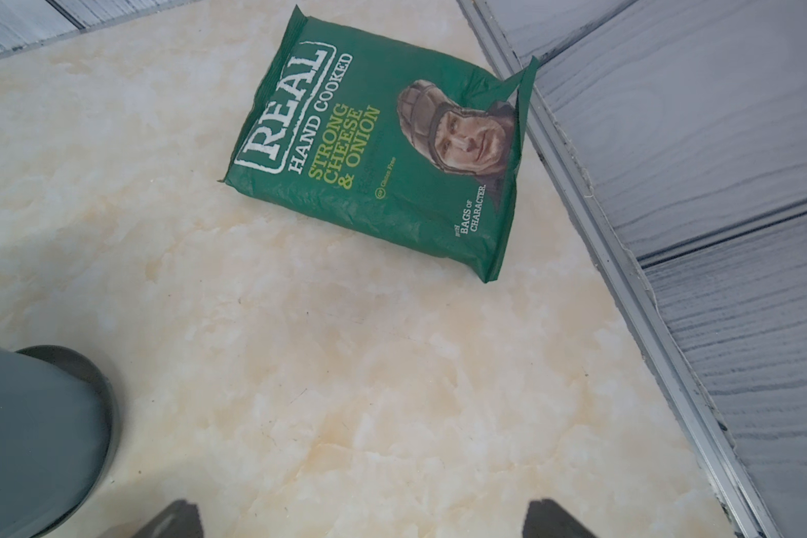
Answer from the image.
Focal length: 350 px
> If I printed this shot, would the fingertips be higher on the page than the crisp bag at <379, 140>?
no
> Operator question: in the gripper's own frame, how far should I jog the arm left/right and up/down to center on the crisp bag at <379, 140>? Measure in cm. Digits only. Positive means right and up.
(1.1, 6.9)
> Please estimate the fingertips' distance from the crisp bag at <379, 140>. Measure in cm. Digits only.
26.4
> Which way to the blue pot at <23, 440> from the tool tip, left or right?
left
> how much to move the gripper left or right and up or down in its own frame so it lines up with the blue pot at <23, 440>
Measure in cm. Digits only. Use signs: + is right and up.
(-18.1, -5.6)
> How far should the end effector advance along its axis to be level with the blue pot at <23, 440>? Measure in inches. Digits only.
2.7
